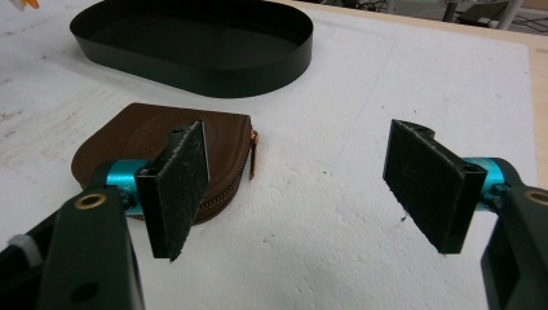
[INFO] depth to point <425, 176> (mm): 86
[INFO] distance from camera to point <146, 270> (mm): 153
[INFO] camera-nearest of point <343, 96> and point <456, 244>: point <456, 244>
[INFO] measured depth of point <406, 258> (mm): 149
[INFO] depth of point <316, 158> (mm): 201
